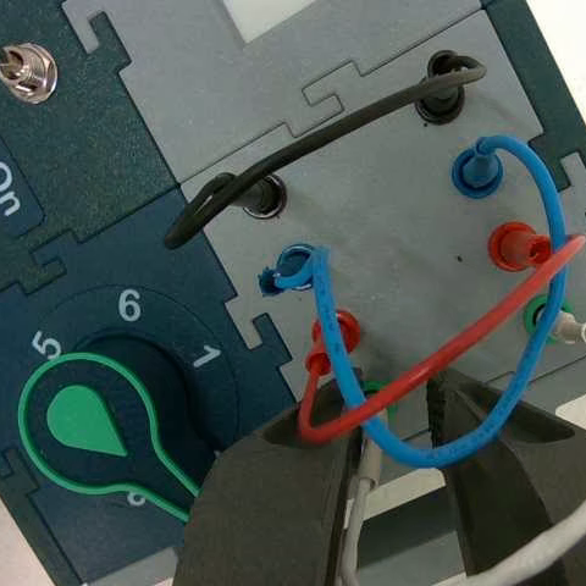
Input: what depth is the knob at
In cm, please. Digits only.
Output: 14.4
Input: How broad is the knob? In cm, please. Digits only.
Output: 5.2
